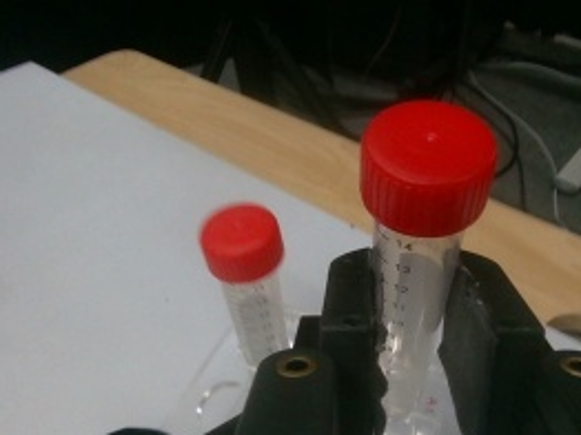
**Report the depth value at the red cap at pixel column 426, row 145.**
Maybe 70 millimeters.

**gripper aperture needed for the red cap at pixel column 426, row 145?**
Around 19 millimeters across.

